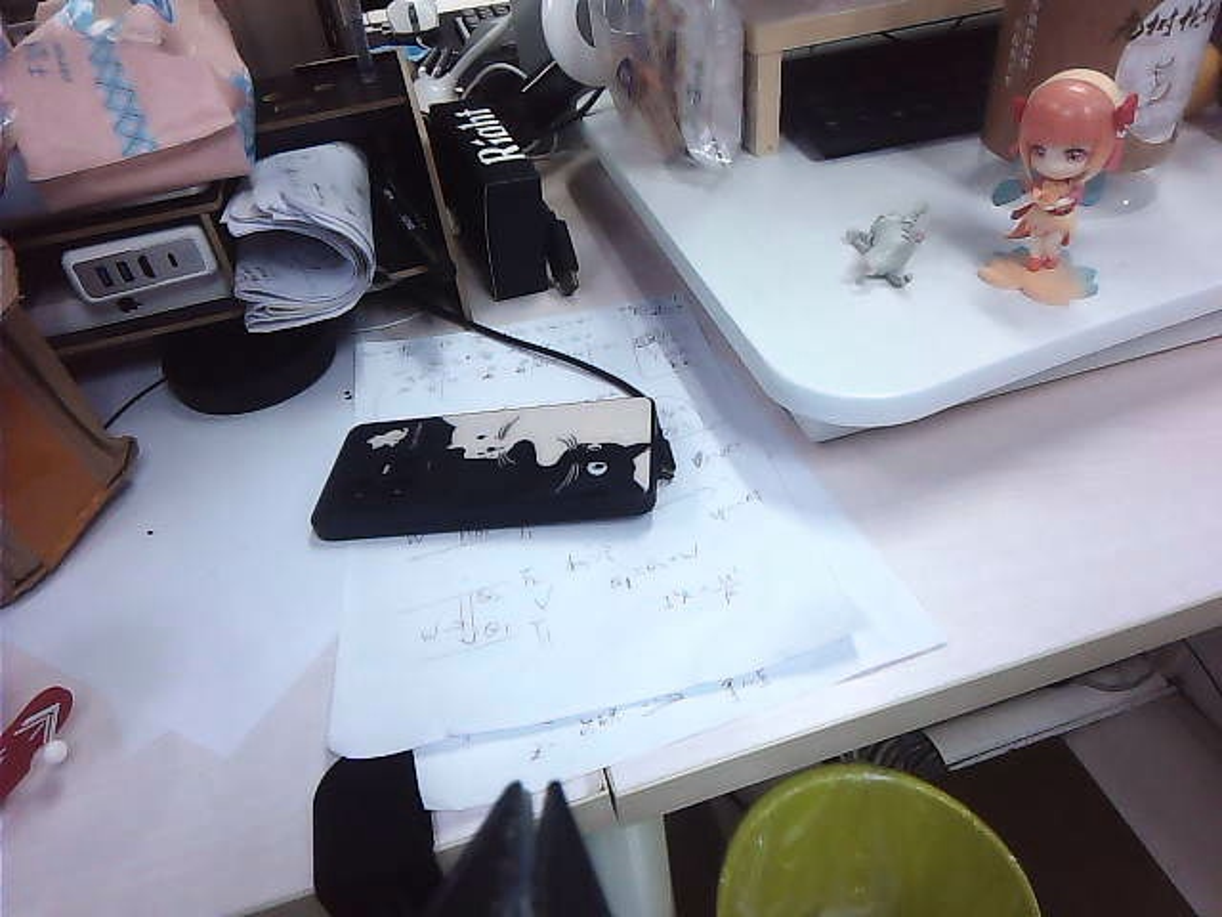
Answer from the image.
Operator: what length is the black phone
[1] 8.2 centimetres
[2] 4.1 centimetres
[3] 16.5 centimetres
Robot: 3
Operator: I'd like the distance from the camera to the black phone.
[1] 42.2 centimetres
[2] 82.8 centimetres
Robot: 1
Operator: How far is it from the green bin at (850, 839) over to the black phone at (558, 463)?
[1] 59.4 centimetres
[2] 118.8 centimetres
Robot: 1
